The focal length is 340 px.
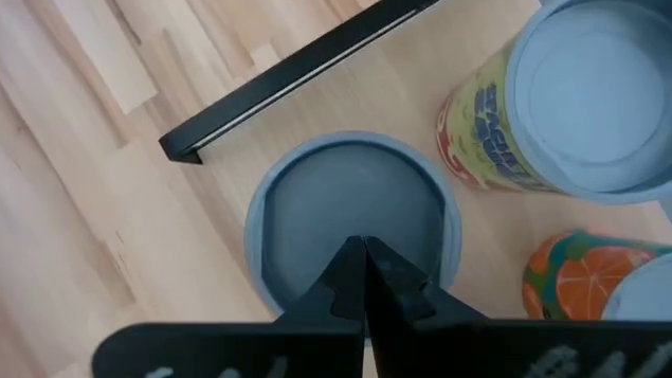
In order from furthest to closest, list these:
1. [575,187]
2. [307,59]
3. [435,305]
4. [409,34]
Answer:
[409,34] → [307,59] → [575,187] → [435,305]

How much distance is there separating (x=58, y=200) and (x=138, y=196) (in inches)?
3.37

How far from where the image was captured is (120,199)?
1.134 ft

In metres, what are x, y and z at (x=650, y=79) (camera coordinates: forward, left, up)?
(0.098, -0.089, 0.031)

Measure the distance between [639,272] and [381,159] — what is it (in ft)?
0.342

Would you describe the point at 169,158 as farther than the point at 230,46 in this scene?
No

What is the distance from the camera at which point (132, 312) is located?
348 mm

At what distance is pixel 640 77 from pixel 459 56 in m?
0.093

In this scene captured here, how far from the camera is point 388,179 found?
0.111m

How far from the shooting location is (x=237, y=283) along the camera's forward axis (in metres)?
0.342

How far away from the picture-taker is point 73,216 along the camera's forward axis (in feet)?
1.144

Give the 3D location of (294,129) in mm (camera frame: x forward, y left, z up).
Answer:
(186, 22, 32)

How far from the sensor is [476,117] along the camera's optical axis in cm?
12.3

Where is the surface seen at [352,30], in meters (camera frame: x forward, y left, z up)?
(0.151, -0.007, 0.070)

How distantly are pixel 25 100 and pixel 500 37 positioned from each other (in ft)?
1.433

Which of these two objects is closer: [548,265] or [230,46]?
[548,265]

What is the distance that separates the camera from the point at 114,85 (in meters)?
0.343

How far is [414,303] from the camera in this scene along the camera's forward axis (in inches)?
2.56

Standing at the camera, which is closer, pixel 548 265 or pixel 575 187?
pixel 575 187

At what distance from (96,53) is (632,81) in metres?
0.421

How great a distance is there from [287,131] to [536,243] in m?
0.144

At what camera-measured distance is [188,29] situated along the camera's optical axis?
0.338 metres

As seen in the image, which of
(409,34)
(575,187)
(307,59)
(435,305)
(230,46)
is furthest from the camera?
(230,46)
